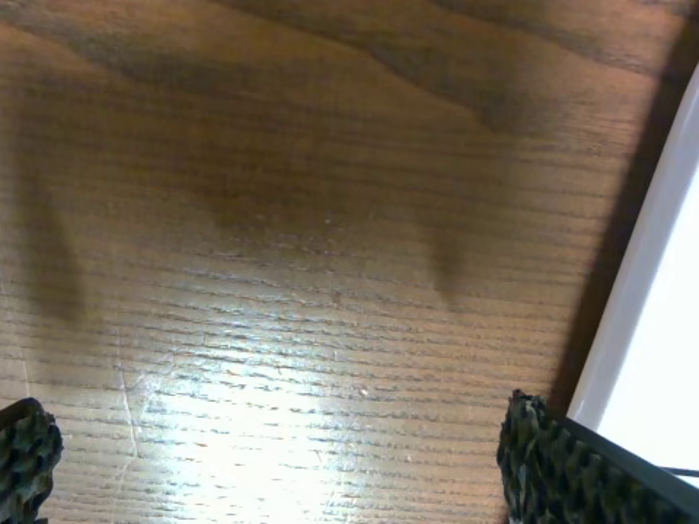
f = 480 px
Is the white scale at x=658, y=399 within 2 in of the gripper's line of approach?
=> no
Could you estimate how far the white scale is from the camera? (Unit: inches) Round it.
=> 4 in
